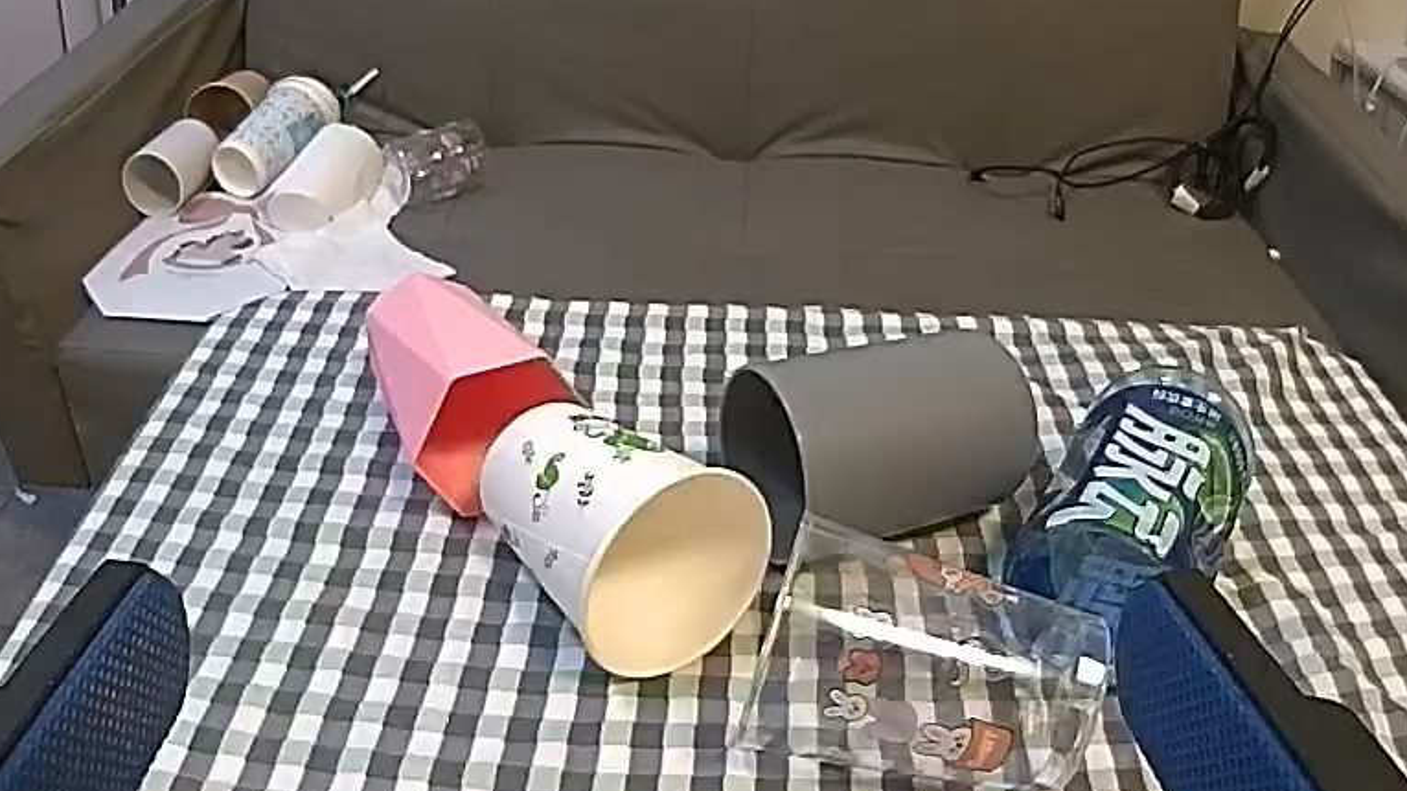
If this photo were flipped top-to-bottom, which side of the grey cup at column 891, row 435 would the white paper cup at column 646, row 541 be on: left or right?
Answer: Left.
If this photo were rotated a quarter turn clockwise, would the white paper cup at column 646, row 541 end up above or below the grey cup at column 891, row 435?
Answer: Above.
